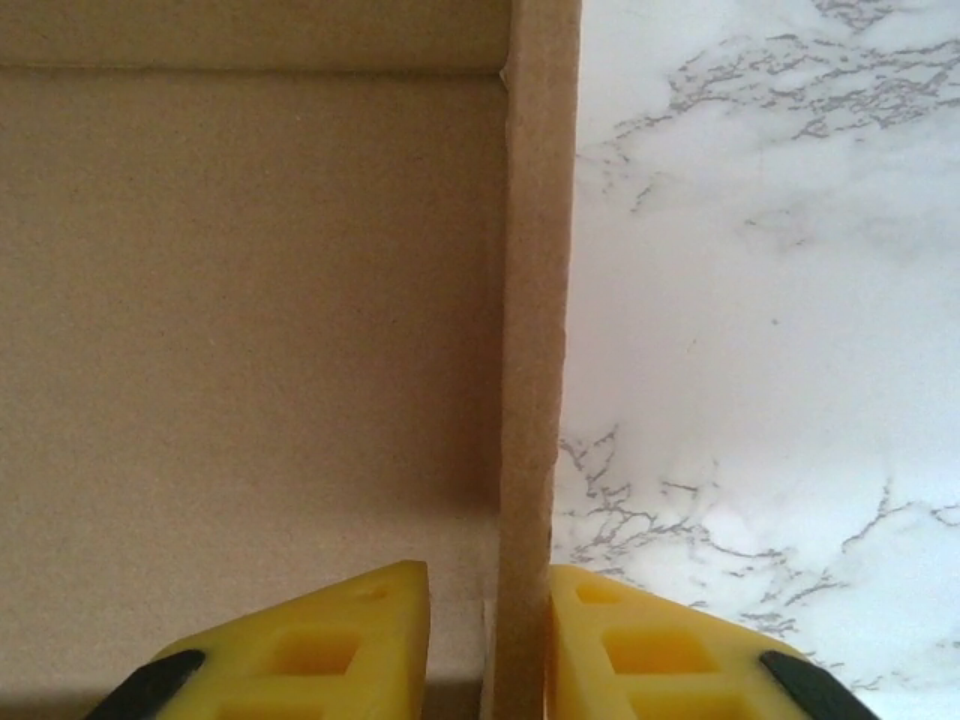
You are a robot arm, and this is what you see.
Q1. how far do I still have to push forward to be even with the cardboard at (285, 266)
No need to be exact.
A1. 2 inches

Q2. With respect to the gripper, is the cardboard at (285, 266) located on the left or on the right?
A2. left

